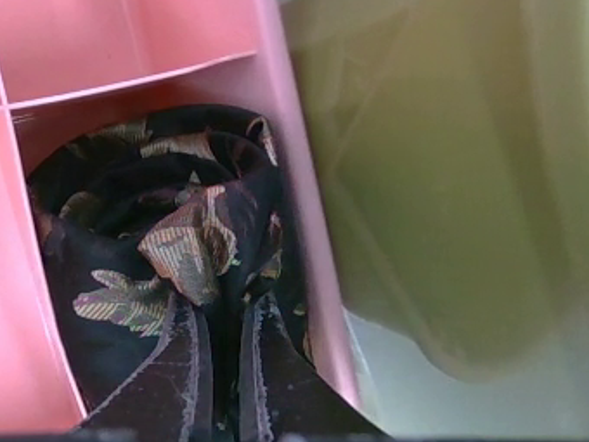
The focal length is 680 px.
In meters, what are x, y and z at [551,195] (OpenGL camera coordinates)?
(0.038, 0.004, -0.102)

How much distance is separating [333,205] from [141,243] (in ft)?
0.21

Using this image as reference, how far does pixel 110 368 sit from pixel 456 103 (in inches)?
3.62

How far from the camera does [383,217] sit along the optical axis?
6.40 inches

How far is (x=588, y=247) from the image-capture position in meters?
0.10

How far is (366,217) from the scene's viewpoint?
16.9 centimetres

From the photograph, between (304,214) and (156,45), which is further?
(156,45)

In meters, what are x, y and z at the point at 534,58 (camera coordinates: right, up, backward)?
(0.032, 0.022, -0.094)

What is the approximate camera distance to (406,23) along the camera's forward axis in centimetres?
13.3

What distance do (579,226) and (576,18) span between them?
0.03 meters

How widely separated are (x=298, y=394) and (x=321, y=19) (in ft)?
0.34

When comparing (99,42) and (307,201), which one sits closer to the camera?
(307,201)

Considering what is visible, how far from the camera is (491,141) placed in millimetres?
117

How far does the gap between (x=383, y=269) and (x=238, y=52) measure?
66mm

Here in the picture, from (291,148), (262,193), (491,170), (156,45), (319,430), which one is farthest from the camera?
(156,45)

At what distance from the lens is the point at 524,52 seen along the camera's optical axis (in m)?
0.10

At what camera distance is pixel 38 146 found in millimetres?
202

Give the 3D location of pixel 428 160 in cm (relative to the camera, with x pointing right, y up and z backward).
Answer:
(2.6, 1.2, -13.7)

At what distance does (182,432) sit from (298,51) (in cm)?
12.0

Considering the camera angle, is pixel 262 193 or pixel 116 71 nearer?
pixel 262 193

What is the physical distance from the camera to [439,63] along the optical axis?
125mm

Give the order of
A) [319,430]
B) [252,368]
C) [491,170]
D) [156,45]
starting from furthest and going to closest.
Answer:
[156,45] → [491,170] → [252,368] → [319,430]

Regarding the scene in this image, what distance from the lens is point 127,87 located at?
0.17 m
